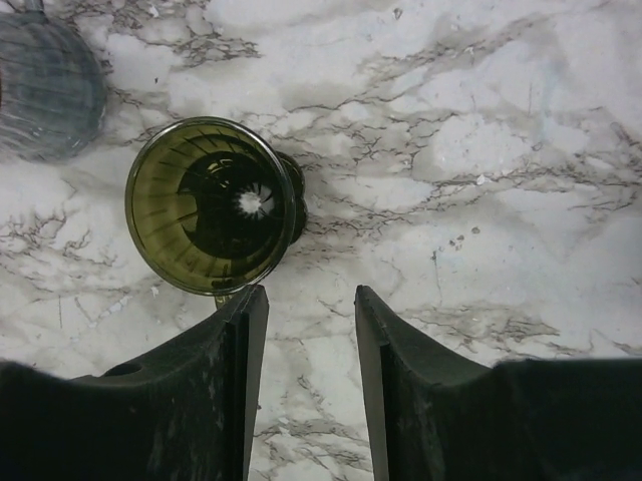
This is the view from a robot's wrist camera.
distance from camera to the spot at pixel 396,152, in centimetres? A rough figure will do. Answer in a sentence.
From where the picture was taken, the spot at pixel 396,152 is about 29 centimetres away.
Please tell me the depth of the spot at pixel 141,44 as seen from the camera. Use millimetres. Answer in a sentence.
The spot at pixel 141,44 sits 306 millimetres from the camera.
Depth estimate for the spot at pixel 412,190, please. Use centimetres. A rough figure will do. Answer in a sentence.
Along the camera's viewing axis, the spot at pixel 412,190 is 30 centimetres out.
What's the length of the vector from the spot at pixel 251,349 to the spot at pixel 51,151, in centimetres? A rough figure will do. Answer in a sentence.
The spot at pixel 51,151 lies at a distance from the spot at pixel 251,349 of about 28 centimetres.
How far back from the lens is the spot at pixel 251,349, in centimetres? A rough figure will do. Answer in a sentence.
In camera coordinates, the spot at pixel 251,349 has a depth of 11 centimetres.
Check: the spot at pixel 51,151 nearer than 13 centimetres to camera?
no
